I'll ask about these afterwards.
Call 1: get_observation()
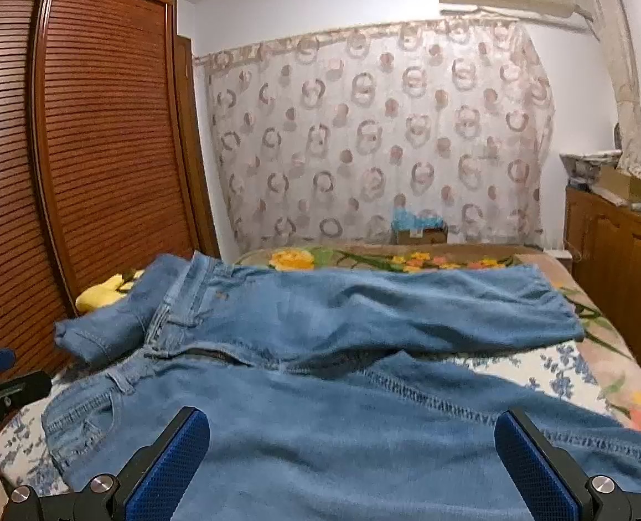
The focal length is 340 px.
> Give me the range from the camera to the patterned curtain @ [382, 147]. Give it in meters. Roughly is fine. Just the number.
2.0
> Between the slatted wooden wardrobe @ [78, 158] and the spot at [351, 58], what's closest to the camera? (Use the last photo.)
slatted wooden wardrobe @ [78, 158]
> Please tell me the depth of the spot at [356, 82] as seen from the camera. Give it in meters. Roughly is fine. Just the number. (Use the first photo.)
1.9
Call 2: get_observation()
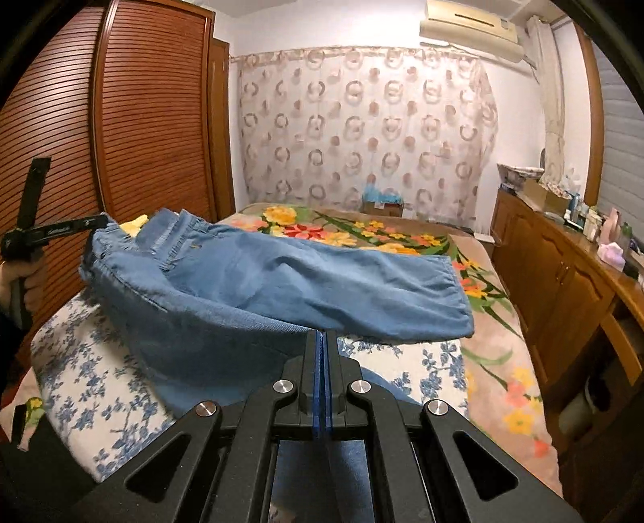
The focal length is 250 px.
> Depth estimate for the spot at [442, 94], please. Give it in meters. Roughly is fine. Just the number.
1.4
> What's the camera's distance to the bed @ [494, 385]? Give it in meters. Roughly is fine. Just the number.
0.4
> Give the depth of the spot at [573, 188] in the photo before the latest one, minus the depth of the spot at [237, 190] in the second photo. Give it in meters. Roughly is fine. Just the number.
-0.7
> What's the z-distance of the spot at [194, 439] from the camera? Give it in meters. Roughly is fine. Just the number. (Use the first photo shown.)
0.1
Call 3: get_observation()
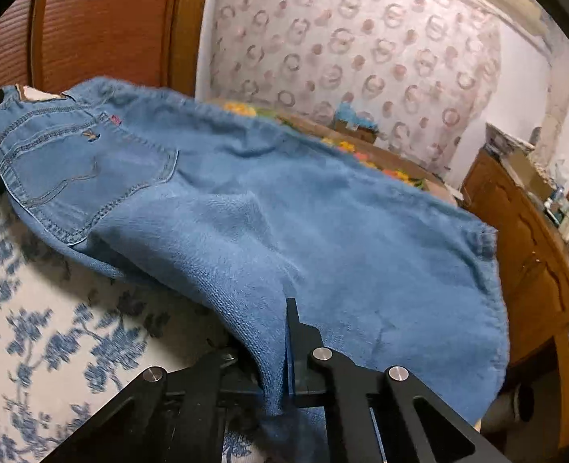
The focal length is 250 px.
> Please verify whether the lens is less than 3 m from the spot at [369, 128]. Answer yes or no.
yes
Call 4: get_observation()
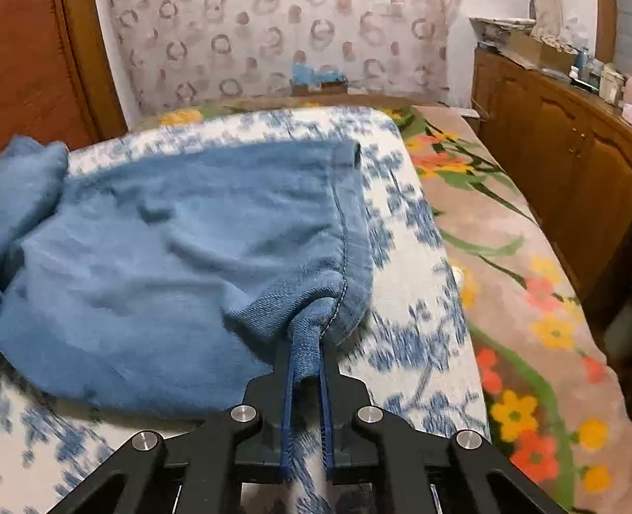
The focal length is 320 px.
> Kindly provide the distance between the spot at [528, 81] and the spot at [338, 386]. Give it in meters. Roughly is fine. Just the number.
1.6
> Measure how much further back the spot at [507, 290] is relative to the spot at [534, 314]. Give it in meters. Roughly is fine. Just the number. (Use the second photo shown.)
0.4
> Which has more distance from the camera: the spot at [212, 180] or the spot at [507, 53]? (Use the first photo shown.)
spot at [212, 180]
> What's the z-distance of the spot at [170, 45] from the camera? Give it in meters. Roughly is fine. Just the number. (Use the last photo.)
1.6
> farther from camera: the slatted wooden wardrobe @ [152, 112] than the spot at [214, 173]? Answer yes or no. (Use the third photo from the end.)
no
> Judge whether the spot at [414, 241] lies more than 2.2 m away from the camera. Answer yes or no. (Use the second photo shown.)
no
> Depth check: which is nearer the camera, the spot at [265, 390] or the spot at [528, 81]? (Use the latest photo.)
spot at [265, 390]
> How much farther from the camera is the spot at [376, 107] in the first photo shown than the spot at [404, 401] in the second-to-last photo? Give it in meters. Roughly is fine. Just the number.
1.9
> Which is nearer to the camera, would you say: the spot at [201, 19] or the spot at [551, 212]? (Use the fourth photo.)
spot at [551, 212]
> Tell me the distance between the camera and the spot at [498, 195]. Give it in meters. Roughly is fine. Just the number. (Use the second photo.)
1.6
